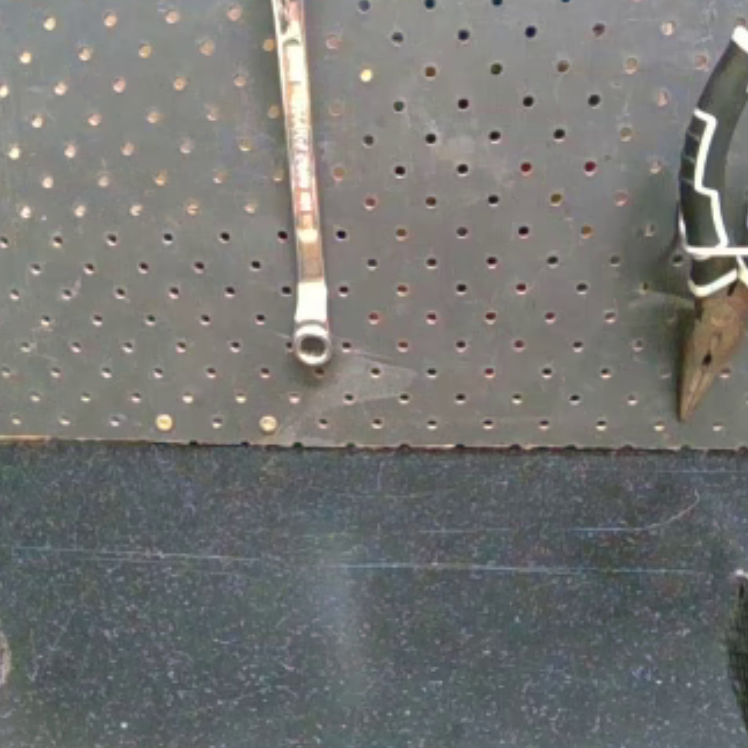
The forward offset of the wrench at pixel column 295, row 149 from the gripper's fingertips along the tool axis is 24.2 centimetres.
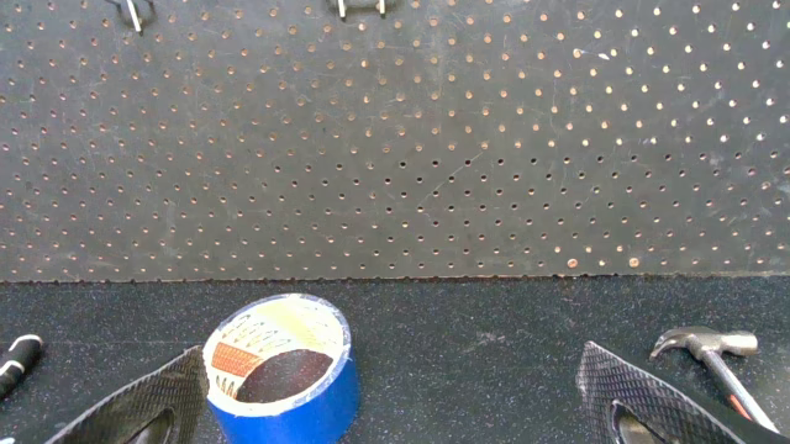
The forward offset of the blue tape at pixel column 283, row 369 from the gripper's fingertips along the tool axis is 12.8 centimetres.
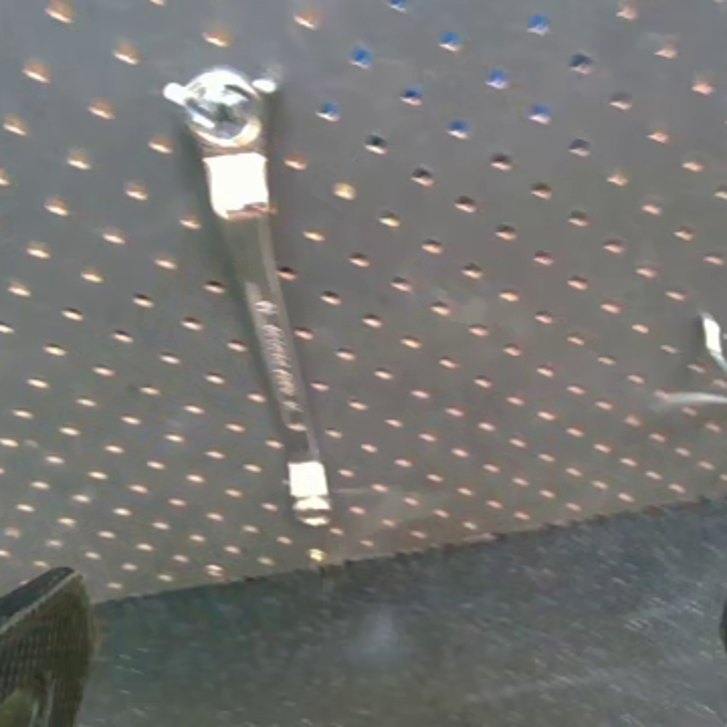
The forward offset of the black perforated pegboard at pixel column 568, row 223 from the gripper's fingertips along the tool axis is 16.0 centimetres.
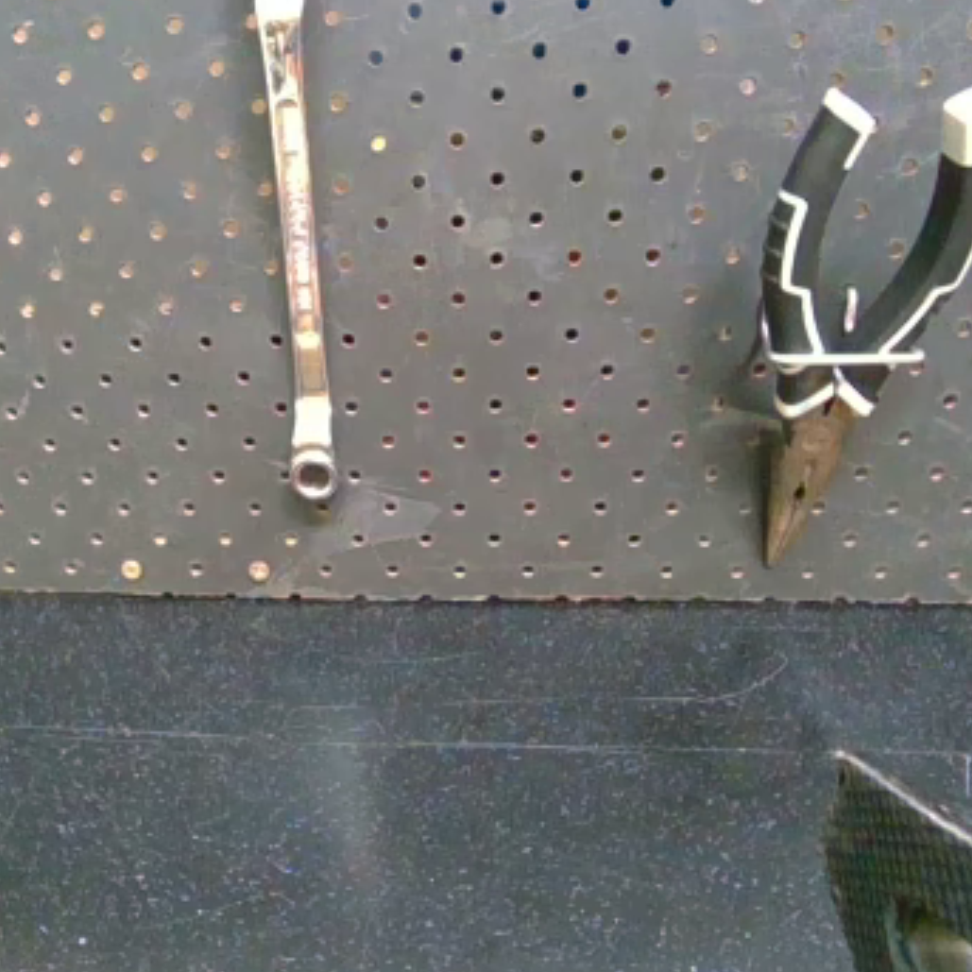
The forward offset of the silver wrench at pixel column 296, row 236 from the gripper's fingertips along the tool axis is 24.1 centimetres.
